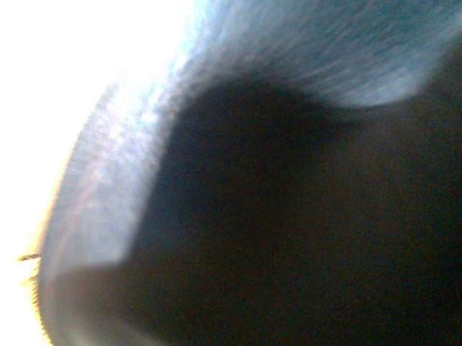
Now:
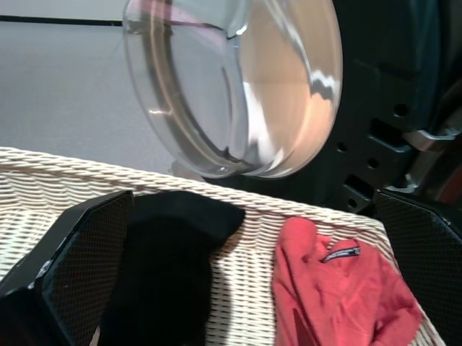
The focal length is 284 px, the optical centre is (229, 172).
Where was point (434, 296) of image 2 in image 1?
on the gripper
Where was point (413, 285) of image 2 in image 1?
on the gripper
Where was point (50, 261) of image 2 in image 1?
on the gripper
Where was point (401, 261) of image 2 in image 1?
on the gripper
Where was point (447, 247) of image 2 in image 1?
on the gripper
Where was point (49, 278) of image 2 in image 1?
on the gripper
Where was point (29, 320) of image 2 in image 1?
on the gripper
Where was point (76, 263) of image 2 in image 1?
on the gripper
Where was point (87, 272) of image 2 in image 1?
on the gripper
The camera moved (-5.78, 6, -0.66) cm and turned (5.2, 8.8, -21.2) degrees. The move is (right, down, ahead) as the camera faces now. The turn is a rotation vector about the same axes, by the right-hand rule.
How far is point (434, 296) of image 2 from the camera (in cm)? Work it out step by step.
In image 1: it moves with the camera, so can't triangulate
Depth by eye ~ 7.4 cm
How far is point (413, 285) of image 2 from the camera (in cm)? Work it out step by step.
In image 1: it moves with the camera, so can't triangulate
Depth by eye ~ 8.1 cm
